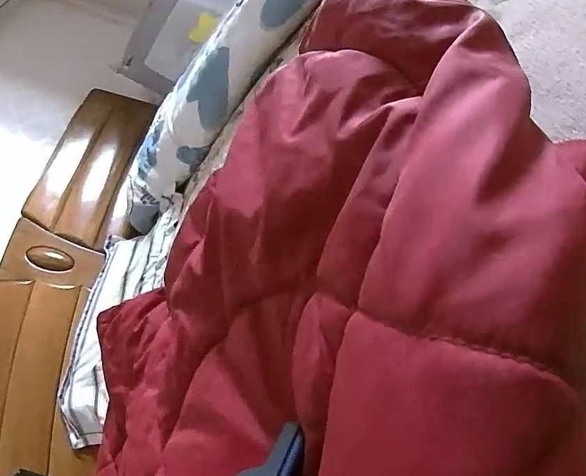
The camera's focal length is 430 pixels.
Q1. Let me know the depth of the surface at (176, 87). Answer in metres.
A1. 1.259 m or so.

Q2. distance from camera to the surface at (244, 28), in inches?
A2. 33.2 in from the camera.

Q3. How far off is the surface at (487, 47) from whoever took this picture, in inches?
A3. Approximately 4.2 in.

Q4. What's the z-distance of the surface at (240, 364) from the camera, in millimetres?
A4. I'd say 142 mm.

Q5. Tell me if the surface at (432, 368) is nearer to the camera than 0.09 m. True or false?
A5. true

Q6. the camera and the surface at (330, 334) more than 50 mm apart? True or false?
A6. true

